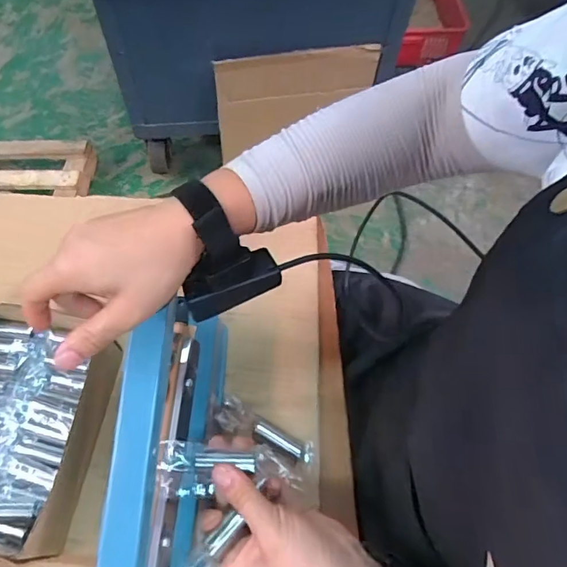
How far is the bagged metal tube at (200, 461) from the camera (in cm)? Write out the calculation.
Opposite edges: (158, 458), (262, 472)
True size ≈ 8.5 cm
Size in the image = sqrt((262 - 158)^2 + (472 - 458)^2) = 105 px
Focal length ≈ 440 px
Depth = focal length * true size / size in the image = 440 * 8.5 / 105 = 35.6 cm
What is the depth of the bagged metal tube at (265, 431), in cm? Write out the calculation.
Opposite edges: (217, 406), (308, 464)
True size ≈ 10.7 cm
Size in the image = sqrt((308 - 217)^2 + (464 - 406)^2) = 108 px
Depth = focal length * true size / size in the image = 440 * 10.7 / 108 = 43.6 cm
